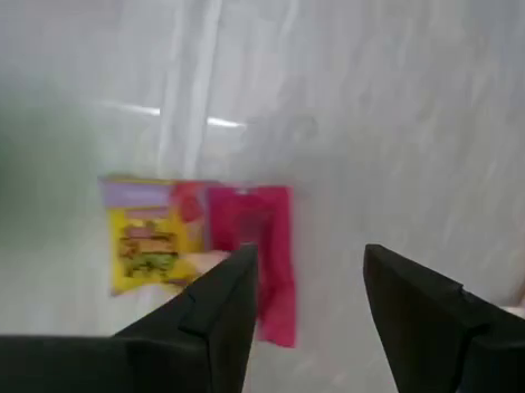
If I poke the yellow packet @ (148, 233) on its right side, will it slide toward the centre of the photo?
No.
Suppose the red packet @ (277, 238) is moved to where the yellow packet @ (148, 233) now sits. Which way does it go in the image, right or left?
Left.
